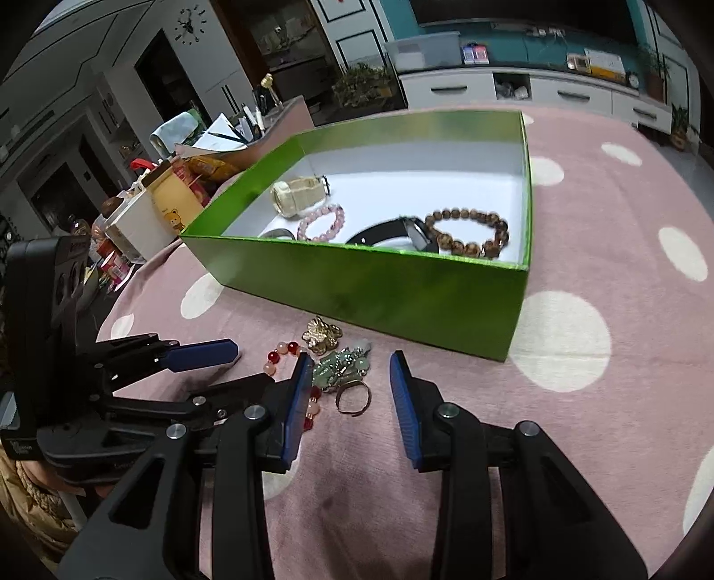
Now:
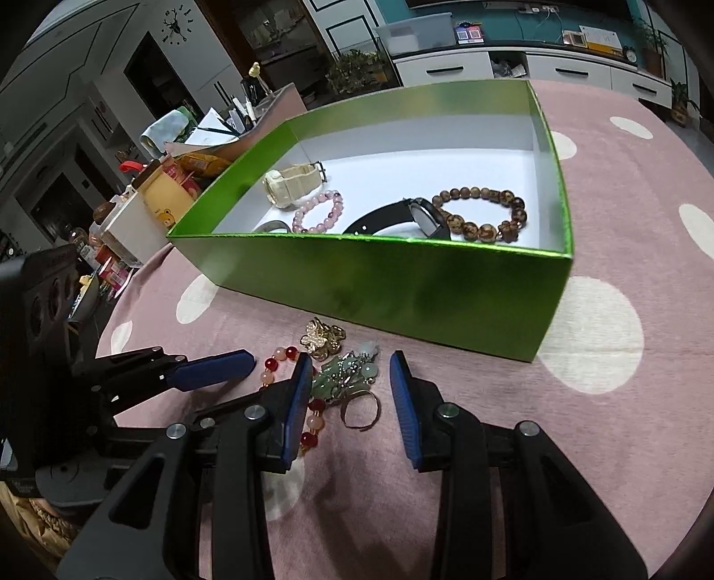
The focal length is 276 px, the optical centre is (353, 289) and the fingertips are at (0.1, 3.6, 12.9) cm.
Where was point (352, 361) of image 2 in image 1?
[347, 354]
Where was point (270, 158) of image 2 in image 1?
[278, 169]
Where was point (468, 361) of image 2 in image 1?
[448, 359]
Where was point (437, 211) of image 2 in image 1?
[428, 230]
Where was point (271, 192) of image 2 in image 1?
[279, 201]
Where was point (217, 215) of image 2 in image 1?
[227, 219]
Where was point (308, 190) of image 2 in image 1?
[312, 202]
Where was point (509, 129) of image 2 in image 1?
[501, 155]
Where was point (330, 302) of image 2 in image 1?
[331, 304]
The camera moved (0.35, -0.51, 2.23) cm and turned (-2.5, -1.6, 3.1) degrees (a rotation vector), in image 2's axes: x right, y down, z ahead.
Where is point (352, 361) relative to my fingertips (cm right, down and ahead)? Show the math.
Match in image 1: (347, 354)
Lens distortion: small
Corrected for the turn = (347, 354) rotated by (2.5, 1.6, -3.1) degrees = (358, 341)
Parallax in y = 341 - 361 = -20 px
Pixels from centre = 341 - 289 = 52 px
Depth = (focal length · move down - pixels from centre · move ahead) / parallax = (276 · (-0.51) - 52 · 2.23) / (-20) = (-140.76 - 115.96) / (-20) = -256.72 / (-20) = 12.8 cm
Right of the camera = (x - centre x) · depth / focal length = (352 - 353) · 12.8 / 276 = 0.0 cm
Down from the camera = (y - centre y) · depth / focal length = (361 - 289) · 12.8 / 276 = 3.3 cm
Offset = (right, down, depth) - fingertips = (0.0, 3.3, 12.8) - (0.1, 3.6, 12.9) = (-0.1, -0.3, -0.1) cm
Would the fingertips close on that exact spot? yes
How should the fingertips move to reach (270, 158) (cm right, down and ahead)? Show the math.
Match in image 1: (278, 169)
Lens distortion: too large to triangulate
Depth by eye ≈ 28.1 cm
Right of the camera ≈ -9.5 cm
Down from the camera ≈ -15.1 cm
Offset = (right, down, depth) - fingertips = (-9.5, -15.1, 28.1) - (0.1, 3.6, 12.9) = (-9.6, -18.7, 15.2) cm
Would the fingertips close on that exact spot? no
